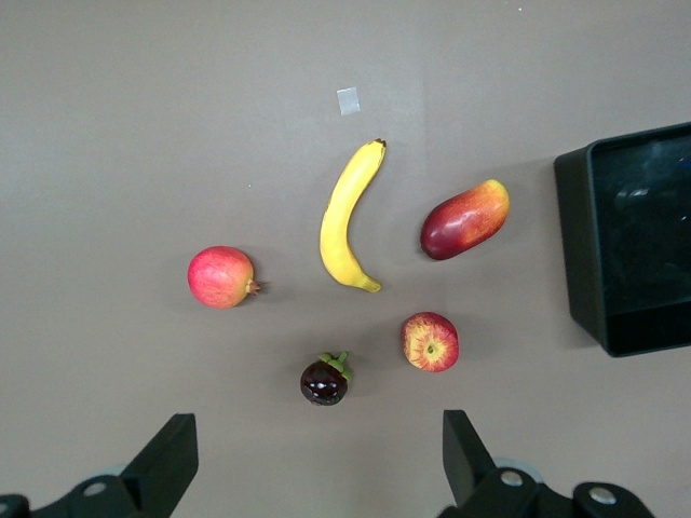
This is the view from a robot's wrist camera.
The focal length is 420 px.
Q1. open gripper how much for the apple located at (x=430, y=337)?
A1. The breadth of the apple located at (x=430, y=337) is about 6.5 cm.

Q2. What's the depth to the banana located at (x=339, y=259)?
A2. The banana located at (x=339, y=259) lies at roughly 51.9 cm from the camera.

